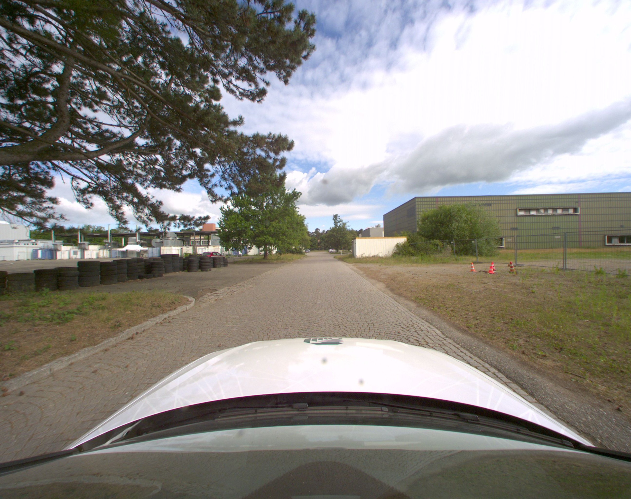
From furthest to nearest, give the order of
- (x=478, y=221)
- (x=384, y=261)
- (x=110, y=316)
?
(x=478, y=221), (x=384, y=261), (x=110, y=316)

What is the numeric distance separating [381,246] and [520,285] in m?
20.1

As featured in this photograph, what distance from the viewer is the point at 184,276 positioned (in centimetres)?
1397

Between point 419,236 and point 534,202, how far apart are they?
30.9 m

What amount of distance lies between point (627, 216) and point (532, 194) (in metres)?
17.2

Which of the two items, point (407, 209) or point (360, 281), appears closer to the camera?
point (360, 281)

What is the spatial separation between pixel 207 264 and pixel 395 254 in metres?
19.4

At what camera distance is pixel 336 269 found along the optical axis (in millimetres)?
17612

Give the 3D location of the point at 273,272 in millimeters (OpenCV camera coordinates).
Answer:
(-3240, 1687, 16598)

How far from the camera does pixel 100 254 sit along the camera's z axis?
6510 centimetres

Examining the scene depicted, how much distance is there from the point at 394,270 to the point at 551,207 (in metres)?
46.0

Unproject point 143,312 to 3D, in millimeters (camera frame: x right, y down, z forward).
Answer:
(-4003, 1440, 5343)

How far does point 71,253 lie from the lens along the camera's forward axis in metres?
65.3

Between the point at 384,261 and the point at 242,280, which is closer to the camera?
the point at 242,280

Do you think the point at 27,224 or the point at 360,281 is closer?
the point at 27,224

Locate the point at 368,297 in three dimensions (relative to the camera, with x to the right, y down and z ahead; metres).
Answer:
(1.51, 1.49, 7.30)

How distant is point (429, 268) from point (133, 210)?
16.2 metres

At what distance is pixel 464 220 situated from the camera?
1027 inches

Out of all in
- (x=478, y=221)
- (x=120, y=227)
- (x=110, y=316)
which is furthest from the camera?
(x=478, y=221)

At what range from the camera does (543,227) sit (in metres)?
42.0

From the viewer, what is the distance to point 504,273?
1143 cm

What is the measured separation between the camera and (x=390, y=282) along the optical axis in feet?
33.5

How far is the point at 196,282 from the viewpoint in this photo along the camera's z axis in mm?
11691
